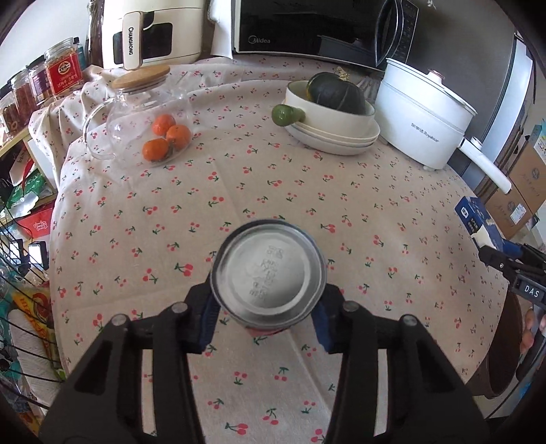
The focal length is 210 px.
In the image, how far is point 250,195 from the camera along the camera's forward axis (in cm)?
24.0

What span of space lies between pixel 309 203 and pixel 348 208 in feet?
0.17

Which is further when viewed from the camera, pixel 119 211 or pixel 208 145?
pixel 208 145

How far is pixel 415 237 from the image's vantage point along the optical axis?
21.7cm

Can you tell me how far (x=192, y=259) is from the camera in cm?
18.5

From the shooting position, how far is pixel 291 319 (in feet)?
0.26

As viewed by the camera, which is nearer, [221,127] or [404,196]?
[404,196]

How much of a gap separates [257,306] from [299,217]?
15.4 centimetres

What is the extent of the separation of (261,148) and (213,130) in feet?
0.31

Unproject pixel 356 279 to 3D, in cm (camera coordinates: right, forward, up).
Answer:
(9.1, 18.6, -6.3)

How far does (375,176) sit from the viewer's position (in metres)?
0.28

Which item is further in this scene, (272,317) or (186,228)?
(186,228)

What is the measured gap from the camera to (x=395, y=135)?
0.33 m

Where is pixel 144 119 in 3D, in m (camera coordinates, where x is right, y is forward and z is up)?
(-0.163, 0.232, 0.131)

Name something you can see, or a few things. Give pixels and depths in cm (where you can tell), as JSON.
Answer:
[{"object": "microwave", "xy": [307, 27]}, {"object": "wire rack", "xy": [27, 332]}, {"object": "white electric pot", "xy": [419, 119], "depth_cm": 27.3}, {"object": "box", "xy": [478, 218]}, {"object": "glass jug", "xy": [147, 113]}, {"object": "cherry-print tablecloth", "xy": [273, 178], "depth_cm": 26.3}]

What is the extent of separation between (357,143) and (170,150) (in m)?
0.27

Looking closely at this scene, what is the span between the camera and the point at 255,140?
30.4 centimetres

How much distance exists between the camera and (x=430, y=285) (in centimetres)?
17.7
